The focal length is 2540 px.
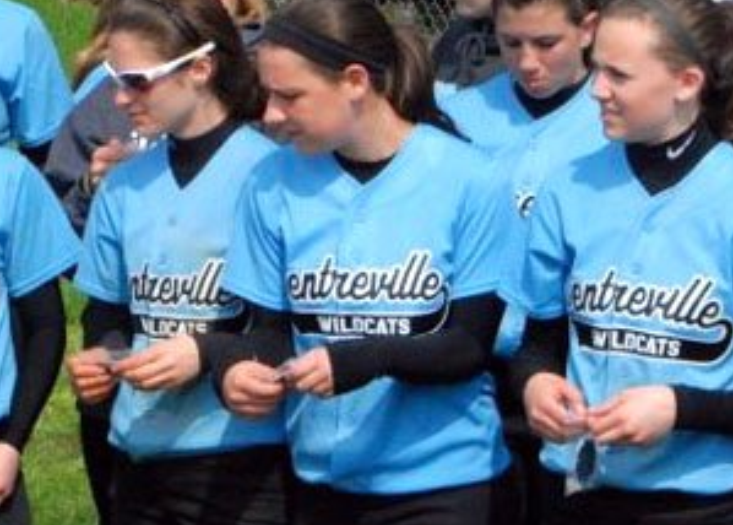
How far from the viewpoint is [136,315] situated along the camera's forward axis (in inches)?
205

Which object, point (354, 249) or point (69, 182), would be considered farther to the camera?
point (69, 182)

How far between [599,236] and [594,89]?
0.95ft

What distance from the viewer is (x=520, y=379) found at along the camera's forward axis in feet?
16.3

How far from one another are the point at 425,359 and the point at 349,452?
0.79ft

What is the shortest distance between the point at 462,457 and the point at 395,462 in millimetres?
141

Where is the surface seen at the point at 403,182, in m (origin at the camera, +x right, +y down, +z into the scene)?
(0.07, -0.16, 4.94)

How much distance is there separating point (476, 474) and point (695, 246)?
0.64 metres

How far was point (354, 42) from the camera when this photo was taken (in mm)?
4900

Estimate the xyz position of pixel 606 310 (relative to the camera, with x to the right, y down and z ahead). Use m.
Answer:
(0.45, 0.09, 4.80)

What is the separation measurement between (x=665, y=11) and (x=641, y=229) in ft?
1.39

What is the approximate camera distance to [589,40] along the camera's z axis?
5.59m

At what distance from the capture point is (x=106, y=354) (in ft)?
16.7

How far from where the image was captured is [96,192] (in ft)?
17.7

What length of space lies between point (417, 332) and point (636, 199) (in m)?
0.49

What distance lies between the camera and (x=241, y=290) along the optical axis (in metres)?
4.98

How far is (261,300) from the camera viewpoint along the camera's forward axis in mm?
4977

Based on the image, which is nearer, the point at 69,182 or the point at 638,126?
the point at 638,126

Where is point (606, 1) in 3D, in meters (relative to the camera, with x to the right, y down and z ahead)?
(0.54, -0.58, 5.64)

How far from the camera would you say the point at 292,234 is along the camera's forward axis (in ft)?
16.2

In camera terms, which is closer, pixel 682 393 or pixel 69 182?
pixel 682 393
